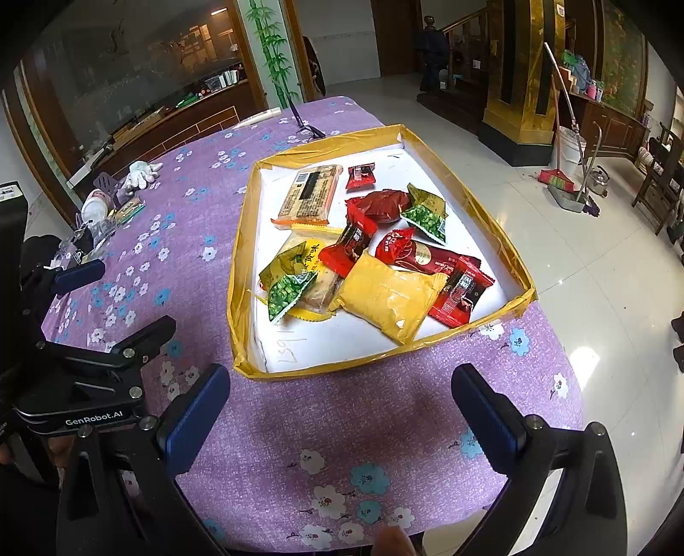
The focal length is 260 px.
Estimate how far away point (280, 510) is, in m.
0.129
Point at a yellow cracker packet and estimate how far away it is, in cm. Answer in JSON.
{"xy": [395, 300], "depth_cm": 18.9}
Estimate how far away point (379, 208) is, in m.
0.239
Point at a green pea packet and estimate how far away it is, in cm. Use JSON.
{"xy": [426, 213], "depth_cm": 22.7}
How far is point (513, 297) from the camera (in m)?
0.181
